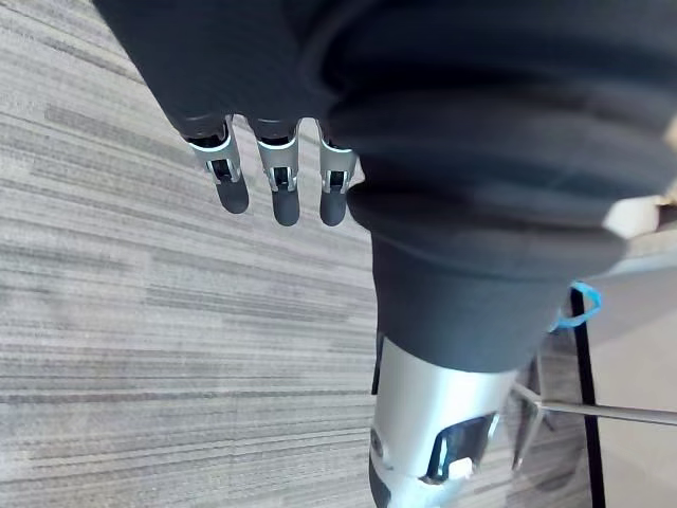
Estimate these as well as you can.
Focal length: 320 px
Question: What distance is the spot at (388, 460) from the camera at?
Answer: 0.088 m

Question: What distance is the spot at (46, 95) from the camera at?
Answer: 0.437 m

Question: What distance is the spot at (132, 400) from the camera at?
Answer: 0.451 m

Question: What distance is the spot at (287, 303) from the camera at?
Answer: 0.608 m

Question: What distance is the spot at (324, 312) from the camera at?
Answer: 0.653 m

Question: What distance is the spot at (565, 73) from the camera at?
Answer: 0.043 m

